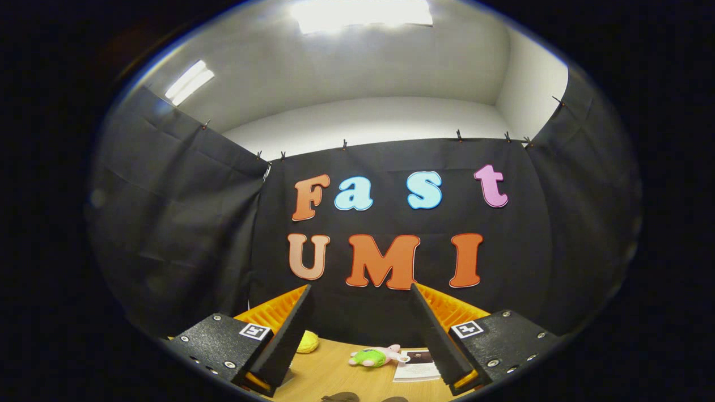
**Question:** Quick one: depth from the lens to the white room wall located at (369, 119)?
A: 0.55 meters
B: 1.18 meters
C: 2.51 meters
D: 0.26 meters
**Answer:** C

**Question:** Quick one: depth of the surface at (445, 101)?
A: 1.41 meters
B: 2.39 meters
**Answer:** B

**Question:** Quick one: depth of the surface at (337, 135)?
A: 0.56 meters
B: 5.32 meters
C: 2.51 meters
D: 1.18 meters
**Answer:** C

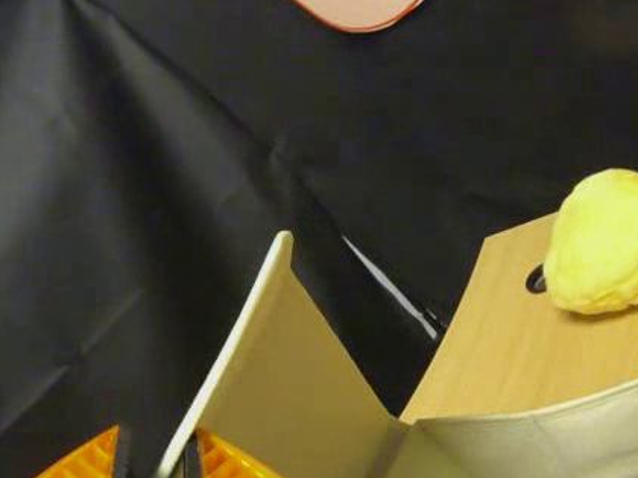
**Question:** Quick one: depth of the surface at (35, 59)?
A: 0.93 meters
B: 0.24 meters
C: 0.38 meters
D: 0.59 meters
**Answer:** A

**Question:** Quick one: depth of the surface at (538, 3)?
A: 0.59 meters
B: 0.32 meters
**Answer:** A

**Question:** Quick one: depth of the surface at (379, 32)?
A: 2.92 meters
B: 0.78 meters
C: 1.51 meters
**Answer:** B

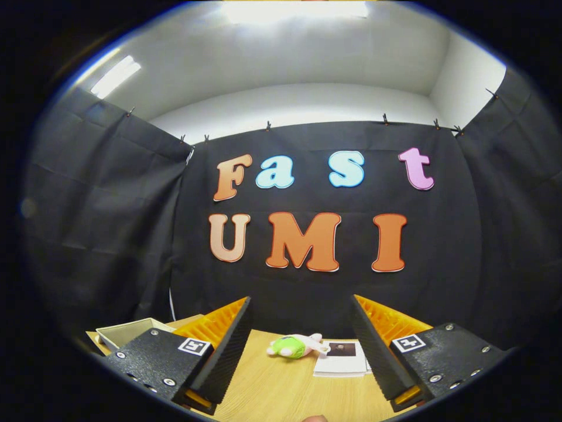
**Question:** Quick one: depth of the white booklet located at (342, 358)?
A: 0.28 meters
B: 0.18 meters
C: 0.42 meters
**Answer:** C

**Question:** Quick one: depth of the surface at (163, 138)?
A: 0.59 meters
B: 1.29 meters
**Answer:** B

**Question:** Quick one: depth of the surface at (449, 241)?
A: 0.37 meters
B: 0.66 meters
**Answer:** B

